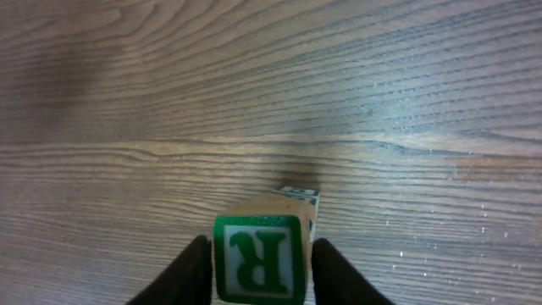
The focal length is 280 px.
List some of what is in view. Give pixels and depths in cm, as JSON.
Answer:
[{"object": "tower", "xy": [257, 252], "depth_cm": 8.3}]

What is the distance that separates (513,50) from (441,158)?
0.082m

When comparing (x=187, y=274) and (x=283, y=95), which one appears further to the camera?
(x=283, y=95)

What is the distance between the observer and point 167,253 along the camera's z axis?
0.231 m

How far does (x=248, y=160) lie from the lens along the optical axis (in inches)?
8.53

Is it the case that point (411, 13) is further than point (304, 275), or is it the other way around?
point (411, 13)

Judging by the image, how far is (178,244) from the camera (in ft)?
0.751

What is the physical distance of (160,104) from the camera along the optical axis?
0.236m

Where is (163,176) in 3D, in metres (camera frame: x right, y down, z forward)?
(-0.090, 0.022, 0.234)

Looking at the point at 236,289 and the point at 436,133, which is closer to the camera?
the point at 236,289

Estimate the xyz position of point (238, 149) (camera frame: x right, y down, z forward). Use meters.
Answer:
(-0.024, -0.001, 0.219)

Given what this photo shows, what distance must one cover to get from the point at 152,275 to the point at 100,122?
14.5 centimetres

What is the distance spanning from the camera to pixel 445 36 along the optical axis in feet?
0.614

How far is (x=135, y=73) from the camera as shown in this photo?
0.243 meters

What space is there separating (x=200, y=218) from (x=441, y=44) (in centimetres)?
22.0

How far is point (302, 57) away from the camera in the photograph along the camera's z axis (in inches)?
8.24

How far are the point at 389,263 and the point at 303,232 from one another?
142 millimetres

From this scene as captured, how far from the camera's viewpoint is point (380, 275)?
0.192 m
